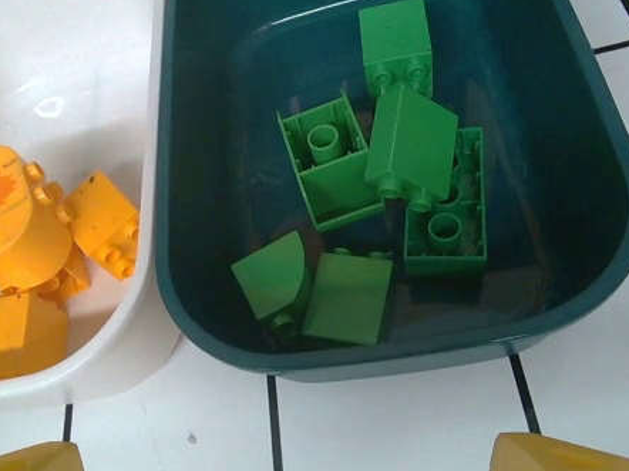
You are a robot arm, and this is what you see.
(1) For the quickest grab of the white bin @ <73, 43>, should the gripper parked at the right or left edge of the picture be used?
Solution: Left.
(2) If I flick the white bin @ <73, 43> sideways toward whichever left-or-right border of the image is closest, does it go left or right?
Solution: Left.
